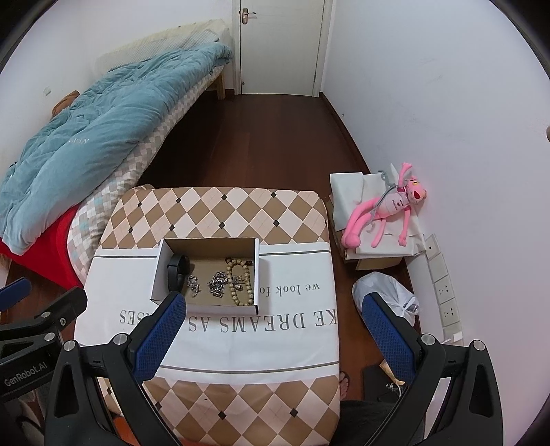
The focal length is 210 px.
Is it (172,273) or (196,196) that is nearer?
(172,273)

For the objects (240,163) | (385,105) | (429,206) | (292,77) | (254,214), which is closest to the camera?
(254,214)

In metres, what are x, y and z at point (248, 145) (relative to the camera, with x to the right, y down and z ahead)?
(-0.177, -0.612, 1.387)

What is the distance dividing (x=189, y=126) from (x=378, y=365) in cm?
204.7

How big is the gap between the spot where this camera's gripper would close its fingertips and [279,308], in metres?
0.259

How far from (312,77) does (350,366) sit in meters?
2.469

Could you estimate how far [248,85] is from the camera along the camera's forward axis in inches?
74.33

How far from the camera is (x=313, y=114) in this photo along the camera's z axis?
68.34 inches

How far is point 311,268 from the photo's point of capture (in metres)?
0.415

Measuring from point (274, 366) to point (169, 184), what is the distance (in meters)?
1.187

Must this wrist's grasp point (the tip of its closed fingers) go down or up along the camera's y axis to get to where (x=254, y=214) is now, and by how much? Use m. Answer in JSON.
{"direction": "up", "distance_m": 0.080}

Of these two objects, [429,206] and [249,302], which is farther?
[429,206]

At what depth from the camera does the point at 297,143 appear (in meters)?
1.431

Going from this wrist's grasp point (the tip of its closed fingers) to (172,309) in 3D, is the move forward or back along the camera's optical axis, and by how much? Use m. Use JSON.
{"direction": "back", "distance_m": 0.038}

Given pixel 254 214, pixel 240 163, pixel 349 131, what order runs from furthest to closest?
pixel 349 131, pixel 240 163, pixel 254 214

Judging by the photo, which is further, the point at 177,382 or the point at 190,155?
the point at 190,155

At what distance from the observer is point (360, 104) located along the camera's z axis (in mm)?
1150

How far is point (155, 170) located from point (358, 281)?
4.466ft

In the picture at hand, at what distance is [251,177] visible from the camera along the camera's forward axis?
1.216 metres

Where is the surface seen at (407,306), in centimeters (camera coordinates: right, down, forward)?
(47.9, 26.2, 61.7)

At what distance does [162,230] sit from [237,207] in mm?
186

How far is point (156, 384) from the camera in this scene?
10.50 inches

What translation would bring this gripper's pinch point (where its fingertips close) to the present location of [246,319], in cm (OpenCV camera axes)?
(-4.8, 11.7, 22.5)

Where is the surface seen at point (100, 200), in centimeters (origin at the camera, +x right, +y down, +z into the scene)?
(-51.5, -9.7, 47.0)

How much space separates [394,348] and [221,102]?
2.339 meters

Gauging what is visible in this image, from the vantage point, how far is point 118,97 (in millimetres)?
793

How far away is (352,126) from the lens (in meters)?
1.337
